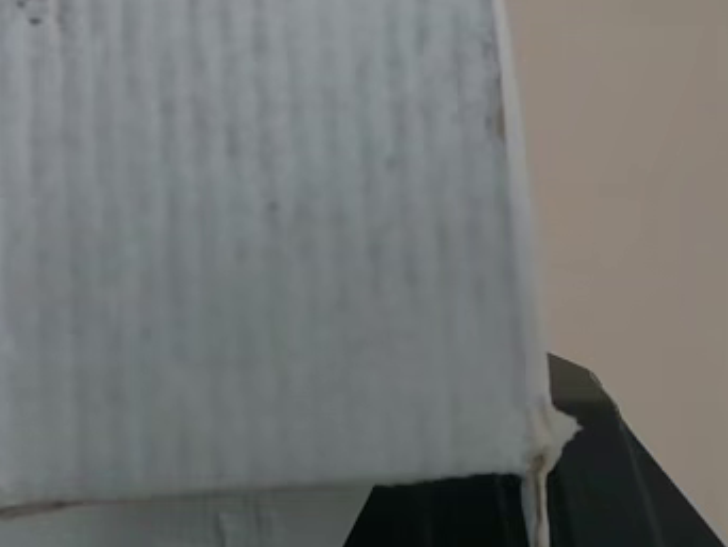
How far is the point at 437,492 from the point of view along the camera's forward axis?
6.5cm

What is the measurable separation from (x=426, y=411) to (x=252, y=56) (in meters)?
0.029

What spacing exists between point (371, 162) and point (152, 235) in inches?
0.65

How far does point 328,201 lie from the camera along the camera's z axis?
61 millimetres

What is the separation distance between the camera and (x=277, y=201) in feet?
0.201

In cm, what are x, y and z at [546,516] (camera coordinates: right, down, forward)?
(1.4, 1.9, 6.4)

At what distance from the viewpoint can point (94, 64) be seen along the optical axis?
0.063m

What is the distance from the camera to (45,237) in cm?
6.2

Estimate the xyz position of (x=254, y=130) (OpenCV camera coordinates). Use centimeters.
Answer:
(-0.8, -1.0, 6.2)

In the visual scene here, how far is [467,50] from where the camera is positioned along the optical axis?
0.204 feet

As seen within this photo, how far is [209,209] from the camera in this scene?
0.061 meters

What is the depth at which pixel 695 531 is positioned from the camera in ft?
0.208

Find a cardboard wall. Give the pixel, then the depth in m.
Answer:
(124, 133), 0.062 m
